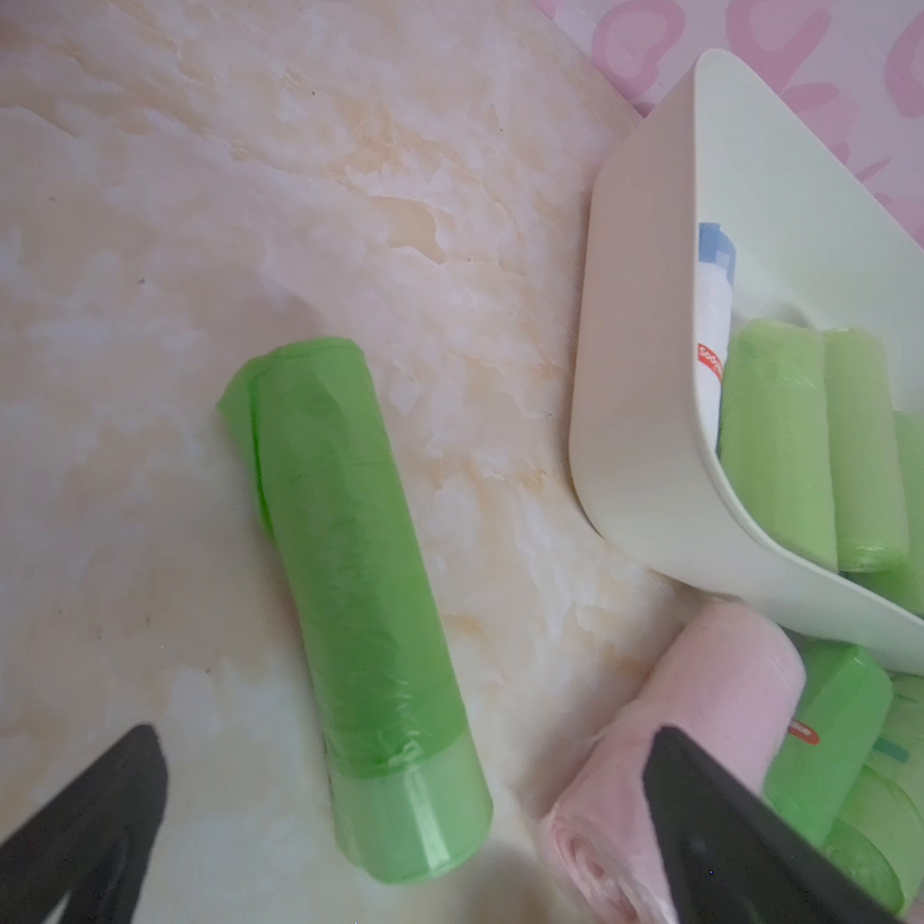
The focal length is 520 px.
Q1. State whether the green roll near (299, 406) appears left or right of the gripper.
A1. left

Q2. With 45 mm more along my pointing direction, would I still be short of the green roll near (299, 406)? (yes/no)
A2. Yes.

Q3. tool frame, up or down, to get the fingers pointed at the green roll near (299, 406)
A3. Up.

